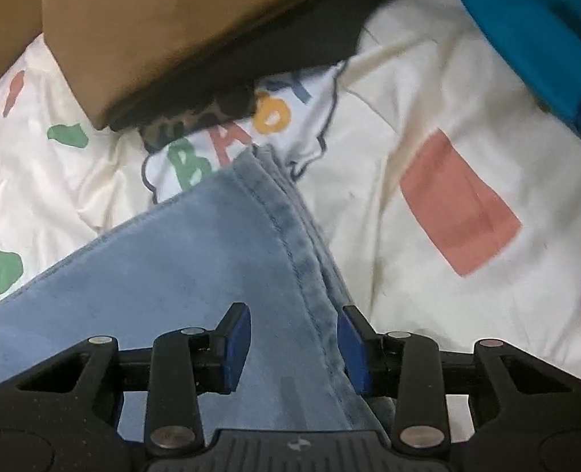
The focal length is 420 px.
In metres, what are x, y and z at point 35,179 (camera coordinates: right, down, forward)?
(-0.261, -0.054, 0.374)

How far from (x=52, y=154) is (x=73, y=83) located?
4.89 inches

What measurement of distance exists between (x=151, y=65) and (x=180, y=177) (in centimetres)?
8.2

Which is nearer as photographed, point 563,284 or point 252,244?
point 563,284

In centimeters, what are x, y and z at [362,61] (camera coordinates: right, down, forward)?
(4.7, -11.4, 26.0)

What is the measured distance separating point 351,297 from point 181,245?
0.12 m

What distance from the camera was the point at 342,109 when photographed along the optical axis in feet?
0.87

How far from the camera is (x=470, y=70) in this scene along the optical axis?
221 millimetres

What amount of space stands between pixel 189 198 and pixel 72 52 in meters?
0.15

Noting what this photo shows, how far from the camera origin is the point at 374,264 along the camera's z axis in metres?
0.23

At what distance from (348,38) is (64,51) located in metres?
0.22

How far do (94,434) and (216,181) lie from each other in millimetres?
226

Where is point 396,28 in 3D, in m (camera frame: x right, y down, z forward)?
(0.072, -0.143, 0.262)

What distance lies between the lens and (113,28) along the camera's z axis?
0.27 m

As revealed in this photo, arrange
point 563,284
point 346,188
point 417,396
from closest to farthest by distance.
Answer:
point 417,396, point 563,284, point 346,188

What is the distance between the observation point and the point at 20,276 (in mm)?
342

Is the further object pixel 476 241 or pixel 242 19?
pixel 242 19

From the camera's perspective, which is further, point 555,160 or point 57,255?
point 57,255

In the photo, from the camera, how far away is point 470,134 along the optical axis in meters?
0.21

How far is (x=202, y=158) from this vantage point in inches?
11.42

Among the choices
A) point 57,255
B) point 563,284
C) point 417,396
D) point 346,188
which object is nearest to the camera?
point 417,396

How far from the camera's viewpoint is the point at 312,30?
266 mm

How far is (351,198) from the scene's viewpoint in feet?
0.78
